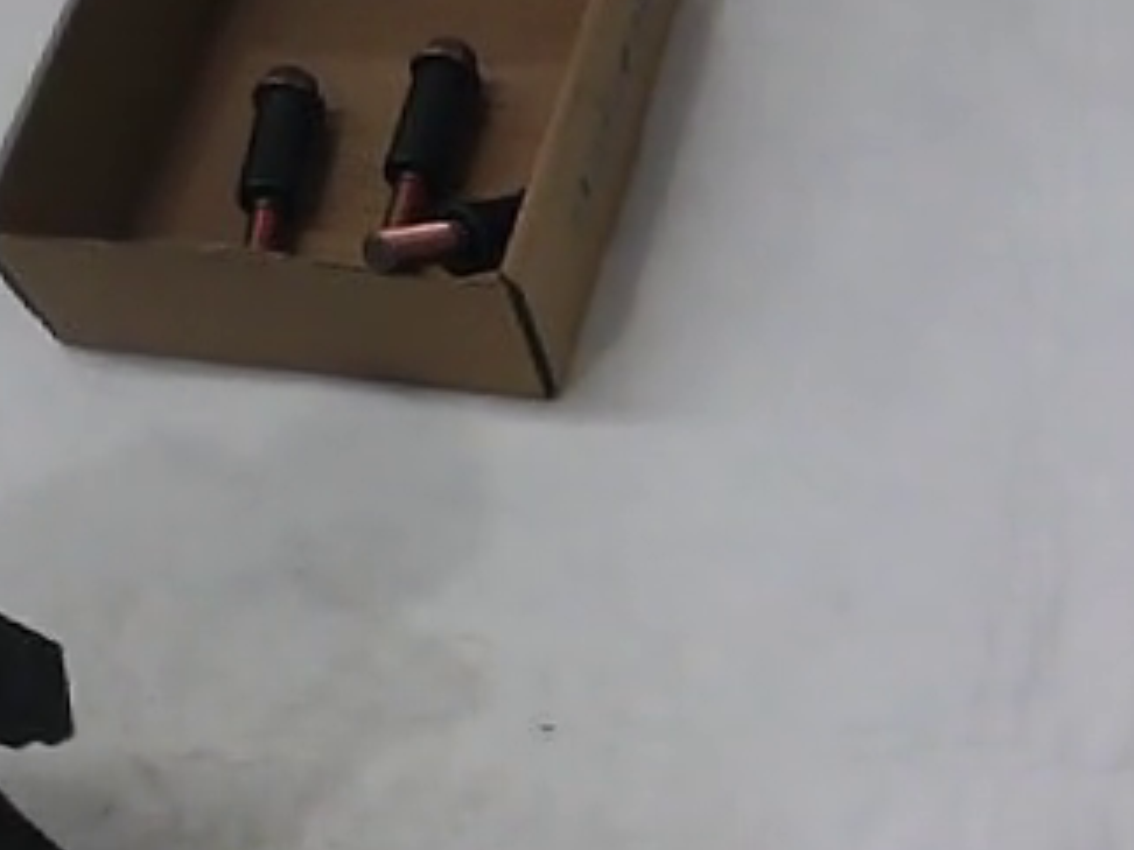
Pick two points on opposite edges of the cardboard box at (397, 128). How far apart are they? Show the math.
Real size ≈ 16.6 cm
Edges: (30, 89), (639, 155)
Size in the image = √((639 - 30)² + (155 - 89)²) = 613 px
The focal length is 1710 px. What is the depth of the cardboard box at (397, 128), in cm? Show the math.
Depth = focal length × real size / size in the image = 1710 × 16.6 / 613 = 46.3 cm
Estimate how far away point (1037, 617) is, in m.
0.403
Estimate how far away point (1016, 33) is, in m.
0.480
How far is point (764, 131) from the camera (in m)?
0.481
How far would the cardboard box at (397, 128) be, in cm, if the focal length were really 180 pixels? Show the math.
Depth = focal length × real size / size in the image = 180 × 16.6 / 613 = 4.9 cm
